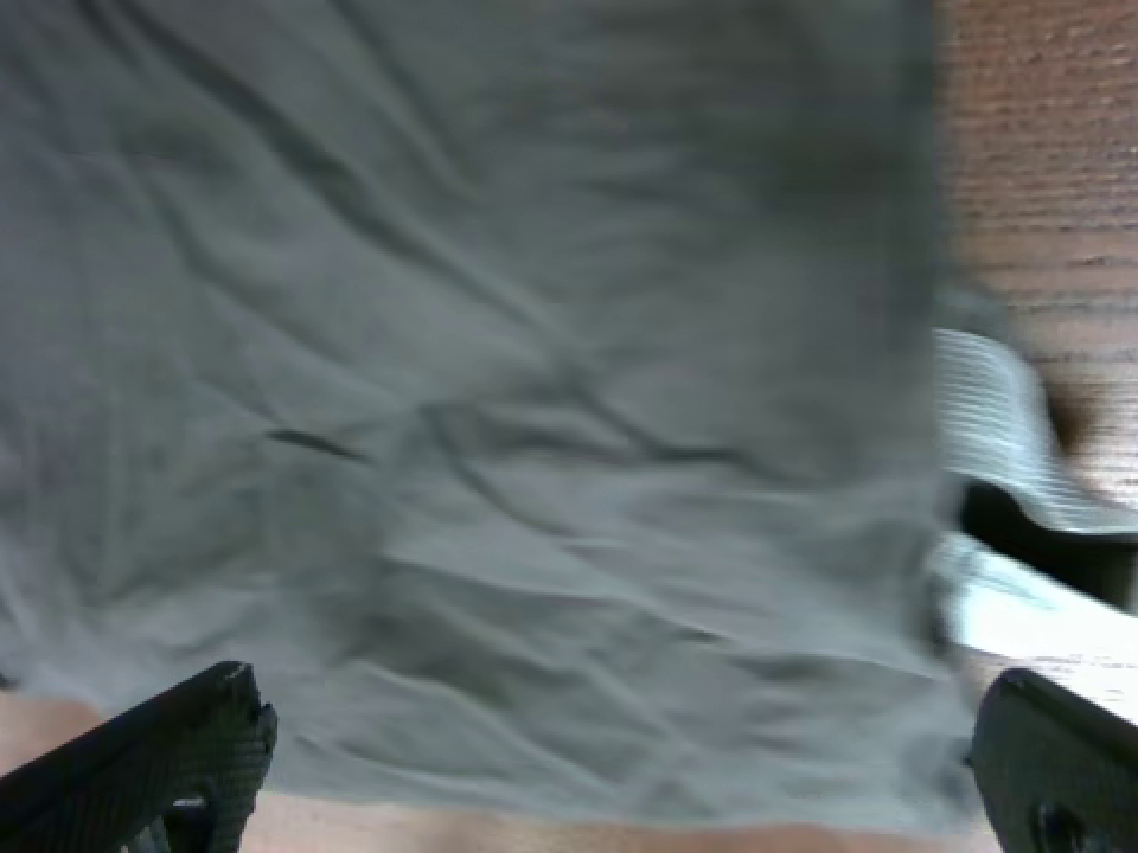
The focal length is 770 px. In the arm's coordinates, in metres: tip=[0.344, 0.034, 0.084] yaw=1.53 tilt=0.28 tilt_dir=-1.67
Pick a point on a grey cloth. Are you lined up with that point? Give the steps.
Grey cloth: pixel (404, 323)
Where the gripper would land: (736, 419)
Offset right in the picture ~ -0.086 m
Offset up in the picture ~ 0.015 m
Picture right, in the arm's axes = (cos(yaw), sin(yaw)) = (cos(1.53), sin(1.53)) = (0.041, 0.999)
Picture up, in the arm's axes = (-sin(yaw), cos(yaw)) = (-0.999, 0.041)
Move = offset right * picture right + offset up * picture up = -0.086 * (0.041, 0.999) + 0.015 * (-0.999, 0.041) = (-0.019, -0.085) m
Goal = tip + move = (0.344, 0.034) + (-0.019, -0.085) = (0.325, -0.051) m
Length of the move = sqrt((-0.019)**2 + (-0.085)**2) = 0.087 m
Lined up (within 0.02 m)? 0.087 >= 0.02, so no
